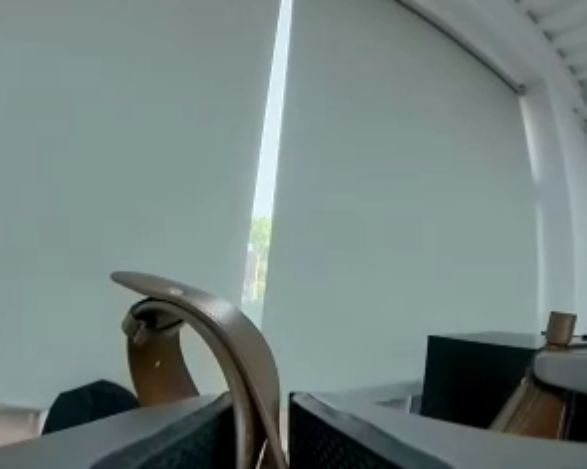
Q1. What's the range from the camera to the point at (444, 188)?
A1. The camera is 1.163 m from the point at (444, 188).

Q2. What's the range from the camera to the point at (506, 342)?
A2. The camera is 0.563 m from the point at (506, 342).

Q3. What's the range from the camera to the point at (366, 364)?
A3. The camera is 0.885 m from the point at (366, 364).

Q4. What's the range from the camera to the point at (18, 230)?
A4. The camera is 0.527 m from the point at (18, 230).

Q5. What's the range from the camera to the point at (512, 338)?
A5. The camera is 0.622 m from the point at (512, 338).

Q6. What's the range from the camera to the point at (536, 282)?
A6. The camera is 1.519 m from the point at (536, 282).

Q7. Can you tell how far the point at (50, 194) is from the camera?
A7. It's roughly 0.571 m from the lens.

